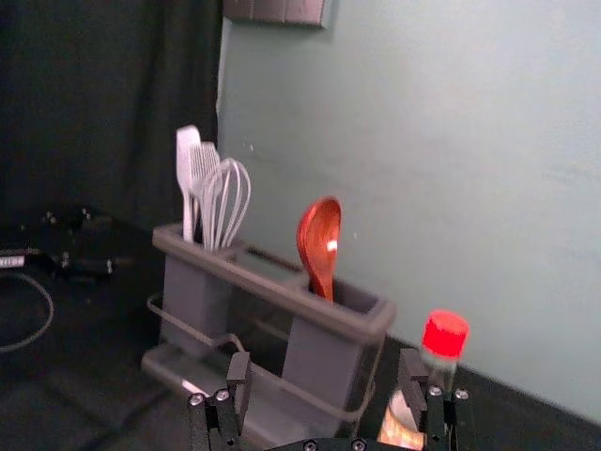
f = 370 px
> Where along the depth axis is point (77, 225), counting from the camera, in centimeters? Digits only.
44
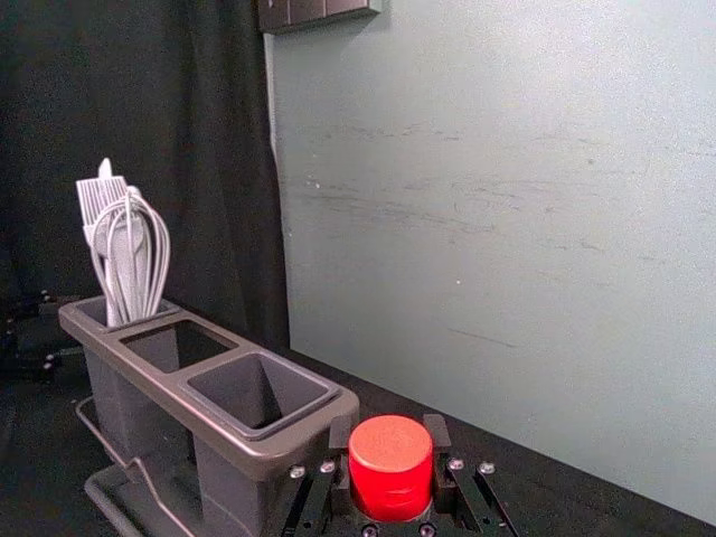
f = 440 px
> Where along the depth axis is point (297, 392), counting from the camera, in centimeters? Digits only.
22
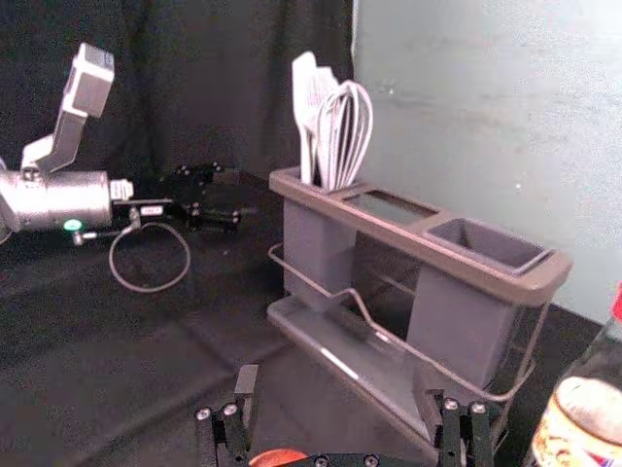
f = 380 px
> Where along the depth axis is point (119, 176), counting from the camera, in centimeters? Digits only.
79
